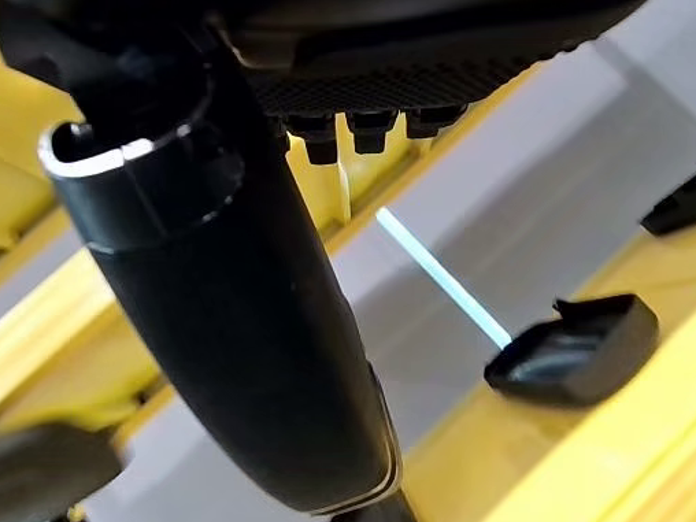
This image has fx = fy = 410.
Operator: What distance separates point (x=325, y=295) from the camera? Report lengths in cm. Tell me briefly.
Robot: Estimated at 6.6cm.
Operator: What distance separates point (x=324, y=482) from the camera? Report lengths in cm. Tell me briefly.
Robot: Estimated at 7.8cm.
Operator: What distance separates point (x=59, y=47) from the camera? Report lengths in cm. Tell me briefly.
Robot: Estimated at 4.6cm.
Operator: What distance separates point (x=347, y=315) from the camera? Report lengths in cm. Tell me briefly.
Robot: Estimated at 7.3cm.
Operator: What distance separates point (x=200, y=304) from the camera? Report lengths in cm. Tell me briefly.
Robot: Estimated at 5.5cm.
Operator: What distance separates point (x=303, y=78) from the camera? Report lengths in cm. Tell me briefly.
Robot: Estimated at 5.7cm.
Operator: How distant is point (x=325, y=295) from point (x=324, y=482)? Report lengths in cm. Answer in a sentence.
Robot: I get 3.8cm.
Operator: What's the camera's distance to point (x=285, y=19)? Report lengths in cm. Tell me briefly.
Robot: Roughly 4.6cm from the viewpoint.
